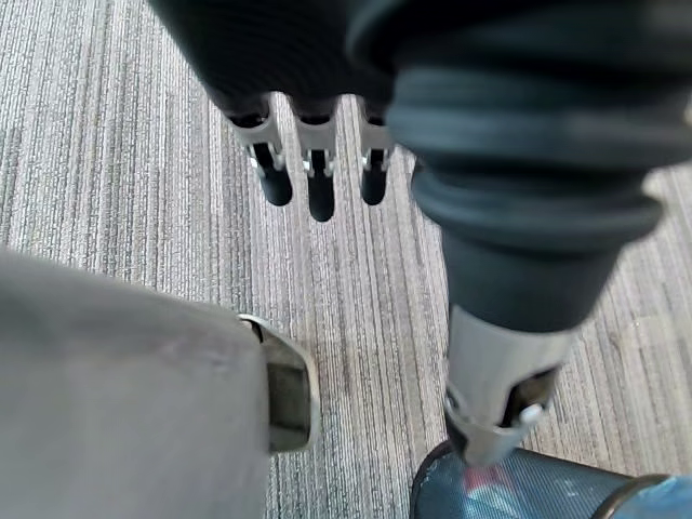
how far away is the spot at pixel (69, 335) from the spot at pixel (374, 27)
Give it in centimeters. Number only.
10.2
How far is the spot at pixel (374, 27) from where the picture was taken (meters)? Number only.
0.049
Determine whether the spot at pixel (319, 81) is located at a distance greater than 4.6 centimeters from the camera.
Yes
